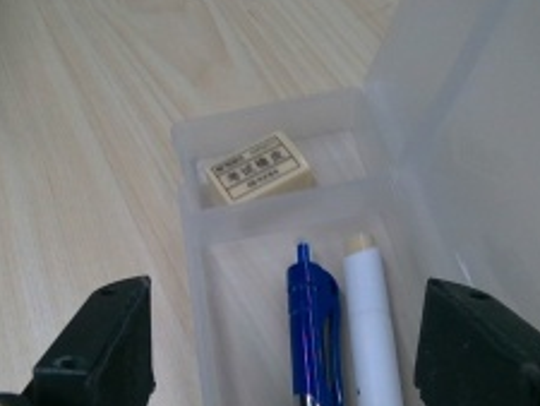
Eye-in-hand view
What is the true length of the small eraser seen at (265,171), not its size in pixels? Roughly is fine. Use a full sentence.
A ruler laid along the small eraser seen at (265,171) would read about 33 millimeters.

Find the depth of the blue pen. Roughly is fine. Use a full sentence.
Along the camera's viewing axis, the blue pen is 161 millimeters out.

